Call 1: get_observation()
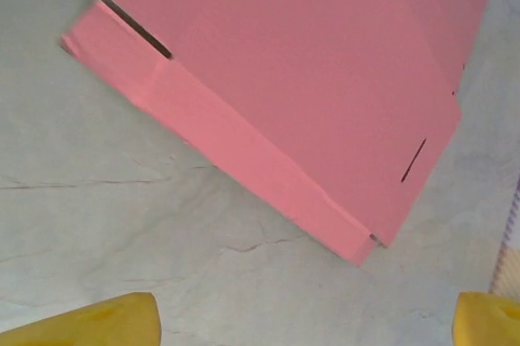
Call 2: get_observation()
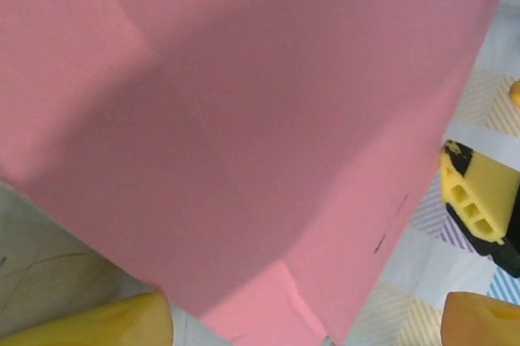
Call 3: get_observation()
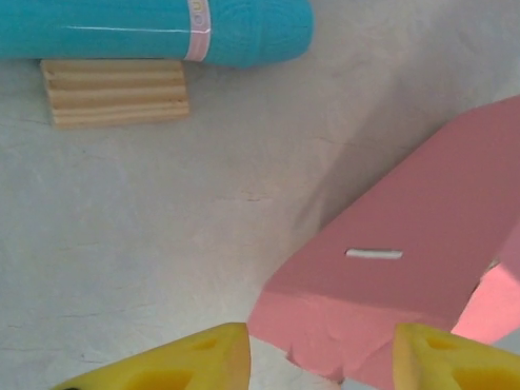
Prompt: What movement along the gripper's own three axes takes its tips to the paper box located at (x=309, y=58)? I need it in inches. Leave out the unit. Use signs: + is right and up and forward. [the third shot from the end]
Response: [0.1, 0.8, 6.2]

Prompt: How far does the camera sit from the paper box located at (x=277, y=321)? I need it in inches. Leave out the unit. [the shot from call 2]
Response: 6.4

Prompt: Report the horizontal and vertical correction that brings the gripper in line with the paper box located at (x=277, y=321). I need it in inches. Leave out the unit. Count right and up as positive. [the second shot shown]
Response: [-0.4, -2.2]

